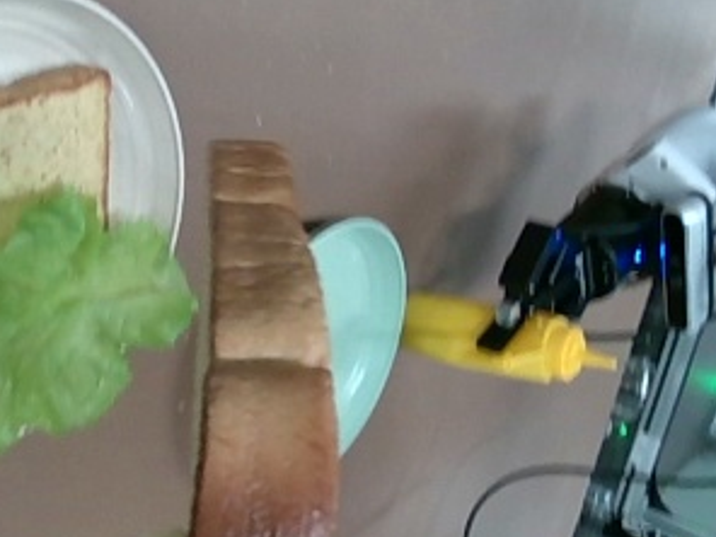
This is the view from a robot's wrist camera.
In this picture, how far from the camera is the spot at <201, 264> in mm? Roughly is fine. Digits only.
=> 551
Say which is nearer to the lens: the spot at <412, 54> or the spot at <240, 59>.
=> spot at <240, 59>
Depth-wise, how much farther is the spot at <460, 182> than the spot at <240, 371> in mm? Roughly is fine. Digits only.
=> 697
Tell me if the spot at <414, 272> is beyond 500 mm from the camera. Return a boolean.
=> True
